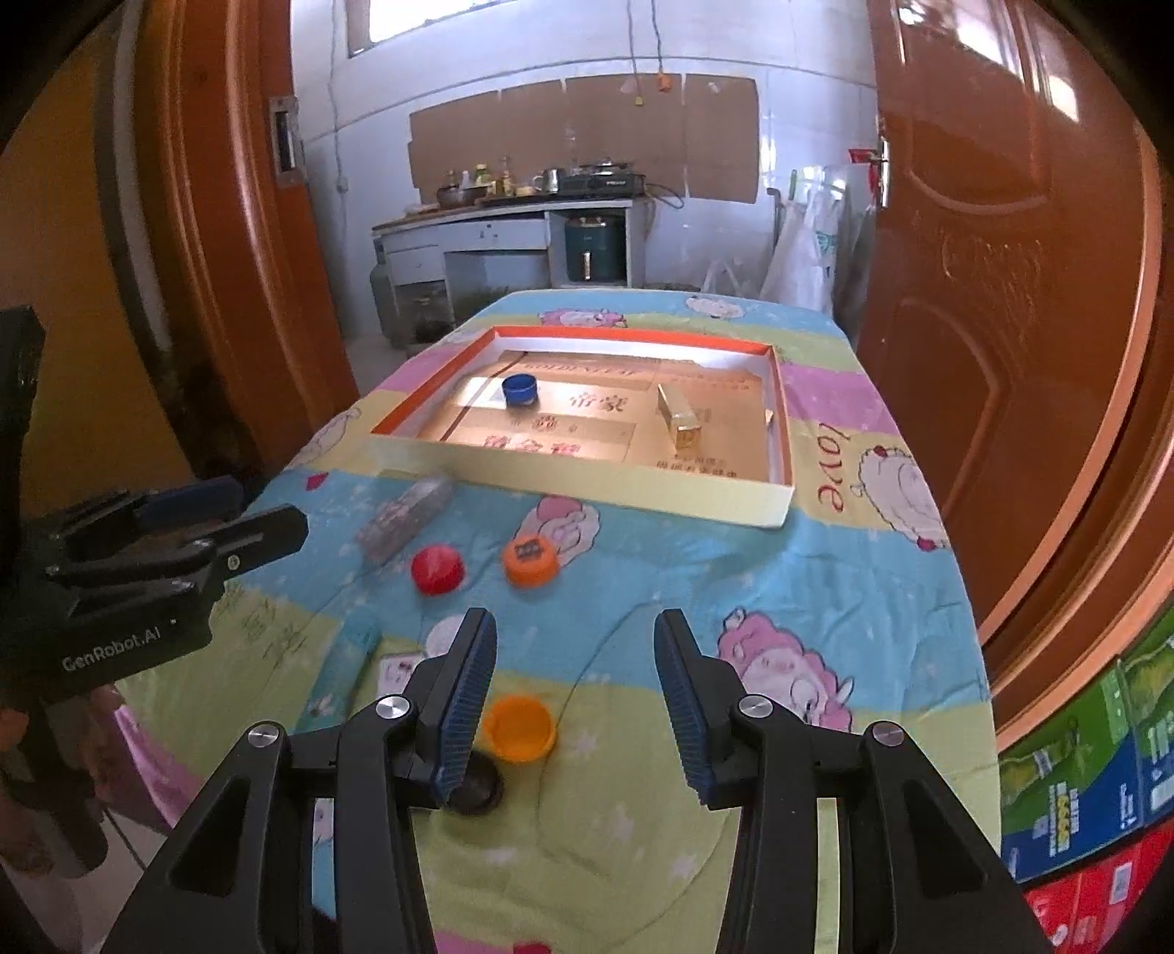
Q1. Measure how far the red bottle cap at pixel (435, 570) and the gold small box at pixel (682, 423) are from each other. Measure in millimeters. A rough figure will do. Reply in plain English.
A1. My estimate is 198 millimetres.

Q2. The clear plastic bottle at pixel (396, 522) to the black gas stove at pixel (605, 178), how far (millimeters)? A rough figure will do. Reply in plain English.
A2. It comes to 1678 millimetres.

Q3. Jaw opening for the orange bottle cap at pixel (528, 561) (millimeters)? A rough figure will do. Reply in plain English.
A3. Maybe 29 millimetres.

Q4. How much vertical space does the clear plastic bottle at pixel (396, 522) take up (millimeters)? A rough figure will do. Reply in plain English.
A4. I'd say 16 millimetres.

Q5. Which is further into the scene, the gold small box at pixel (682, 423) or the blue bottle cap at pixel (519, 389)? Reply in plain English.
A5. Looks like the blue bottle cap.

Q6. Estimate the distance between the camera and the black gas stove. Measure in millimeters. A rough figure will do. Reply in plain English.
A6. The black gas stove sits about 1387 millimetres away.

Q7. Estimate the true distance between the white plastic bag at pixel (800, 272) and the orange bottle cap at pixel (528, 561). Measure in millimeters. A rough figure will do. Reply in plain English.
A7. Around 1459 millimetres.

